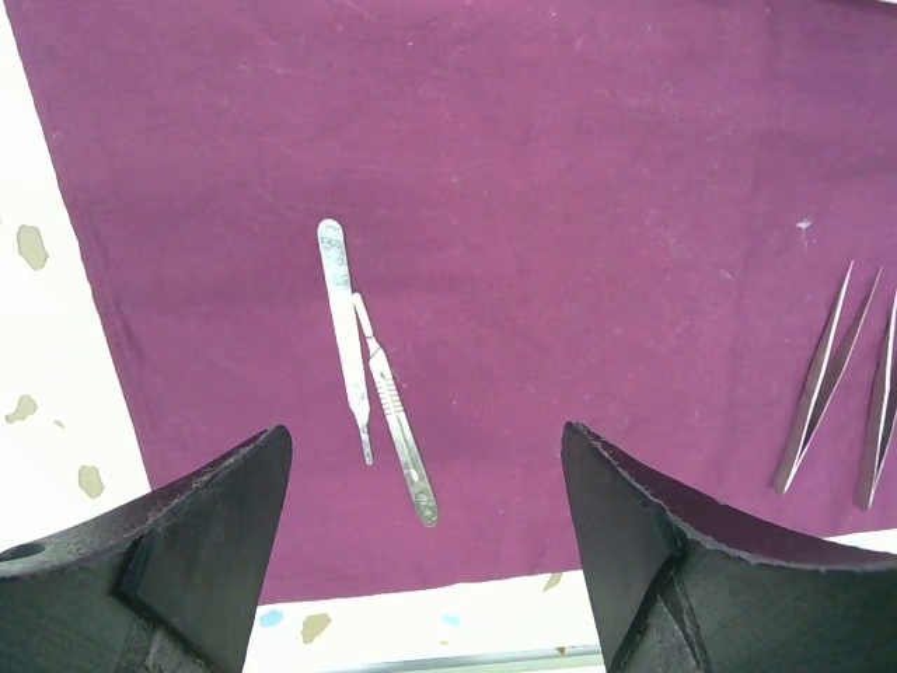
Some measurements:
<question>How deep is the cloth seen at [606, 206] relative to the fingertips, in the gripper's pointing direction? I need it in inches. A rough figure will do. Use a full sentence.</question>
<answer>Along where the gripper points, the separation between its tips and the cloth is 5 inches.</answer>
<question>Is the cloth located at the right of the gripper, in this picture? (Y/N)</question>
<answer>Y</answer>
<question>Left of the end effector or right of it, where's the slim silver instrument seen at [407, 447]? Use a full sentence.</question>
<answer>Relative to my fingers, the slim silver instrument seen at [407, 447] is on my left.</answer>
<question>How far must the jaws travel forward to reach the level of the slim silver instrument seen at [407, 447]? I need it in inches. A rough figure will do. Use a full sentence.</question>
<answer>Moving straight along its axis, the tool tip reaches the level of the slim silver instrument seen at [407, 447] after 3 inches.</answer>
